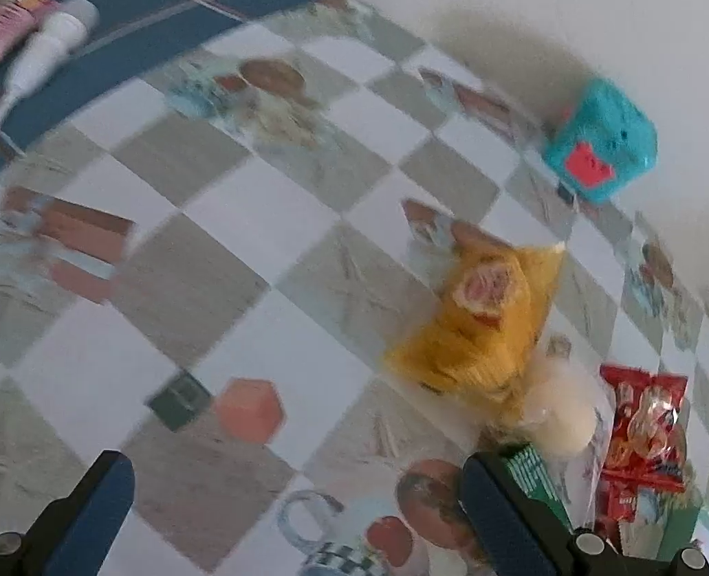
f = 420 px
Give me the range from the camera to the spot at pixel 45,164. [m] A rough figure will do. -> 0.20 metres.
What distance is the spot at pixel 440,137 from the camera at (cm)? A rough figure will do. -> 31 centimetres.
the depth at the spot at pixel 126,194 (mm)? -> 205 millimetres.
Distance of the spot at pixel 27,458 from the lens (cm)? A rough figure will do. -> 13 centimetres.
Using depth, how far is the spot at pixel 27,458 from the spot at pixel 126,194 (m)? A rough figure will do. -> 0.15 metres.
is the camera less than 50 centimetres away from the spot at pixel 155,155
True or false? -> True.
